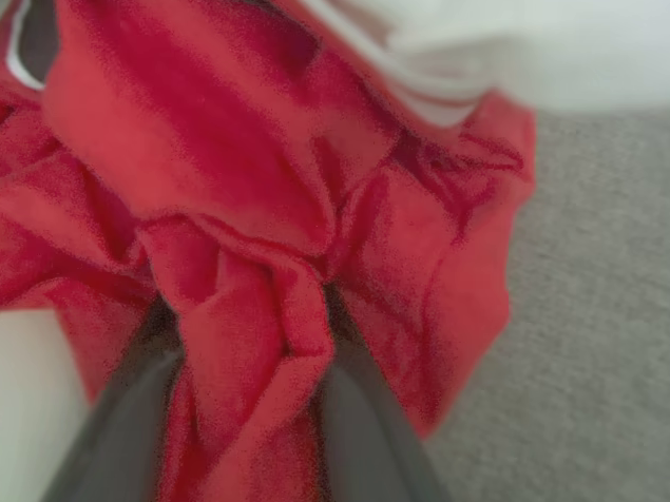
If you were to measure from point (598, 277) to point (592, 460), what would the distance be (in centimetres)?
2.9

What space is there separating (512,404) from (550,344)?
12mm

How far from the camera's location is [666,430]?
0.087 m

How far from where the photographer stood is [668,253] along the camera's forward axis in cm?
9.7

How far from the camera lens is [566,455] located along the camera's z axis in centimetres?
8.3

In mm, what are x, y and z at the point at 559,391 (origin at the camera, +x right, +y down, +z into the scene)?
(34, 22, 86)

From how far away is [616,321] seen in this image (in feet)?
0.299

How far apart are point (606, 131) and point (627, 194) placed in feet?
0.047

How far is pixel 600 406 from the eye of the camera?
86 mm

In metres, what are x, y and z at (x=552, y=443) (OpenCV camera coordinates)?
(0.032, 0.029, 0.083)

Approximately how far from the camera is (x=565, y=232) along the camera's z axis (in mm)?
95

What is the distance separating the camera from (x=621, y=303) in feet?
0.303

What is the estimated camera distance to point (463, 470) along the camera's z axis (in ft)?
0.263

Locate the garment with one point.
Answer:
(196,115)
